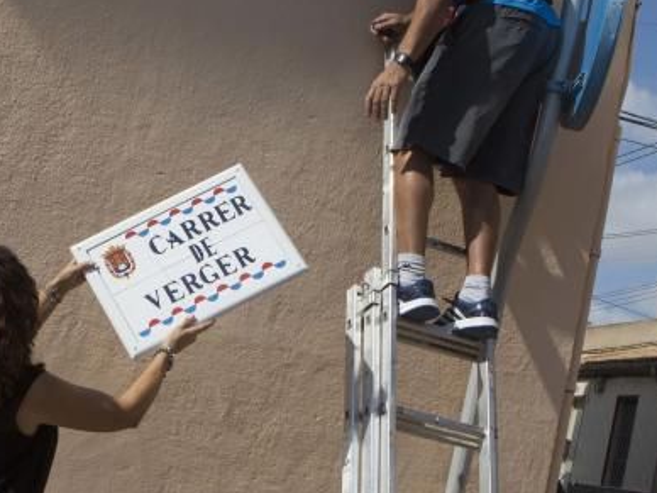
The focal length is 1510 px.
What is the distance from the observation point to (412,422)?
14.8 ft

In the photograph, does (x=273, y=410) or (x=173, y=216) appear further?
(x=273, y=410)

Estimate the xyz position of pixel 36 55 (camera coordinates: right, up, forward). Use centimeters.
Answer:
(-98, 65, 504)

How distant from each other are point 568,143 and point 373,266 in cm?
95

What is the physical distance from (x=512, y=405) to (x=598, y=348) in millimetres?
36404

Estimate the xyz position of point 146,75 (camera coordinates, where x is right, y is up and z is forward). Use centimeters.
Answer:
(-62, 59, 517)

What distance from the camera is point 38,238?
16.4ft

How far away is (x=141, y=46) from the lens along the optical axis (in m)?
5.17

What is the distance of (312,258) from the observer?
17.5 feet

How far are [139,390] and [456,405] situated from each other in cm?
171

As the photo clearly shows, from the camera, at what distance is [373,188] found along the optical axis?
5.42 meters

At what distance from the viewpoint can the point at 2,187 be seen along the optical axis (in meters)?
4.96

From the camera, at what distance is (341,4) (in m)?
5.43

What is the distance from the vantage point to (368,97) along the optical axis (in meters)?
5.17

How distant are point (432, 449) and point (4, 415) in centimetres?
193

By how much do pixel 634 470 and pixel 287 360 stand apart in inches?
1085

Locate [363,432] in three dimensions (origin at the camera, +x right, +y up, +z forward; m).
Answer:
(0.10, -0.55, 4.49)

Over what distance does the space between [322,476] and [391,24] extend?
1588 mm

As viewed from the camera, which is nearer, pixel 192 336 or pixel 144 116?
pixel 192 336

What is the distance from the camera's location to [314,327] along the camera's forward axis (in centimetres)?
533

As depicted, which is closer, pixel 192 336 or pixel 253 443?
pixel 192 336
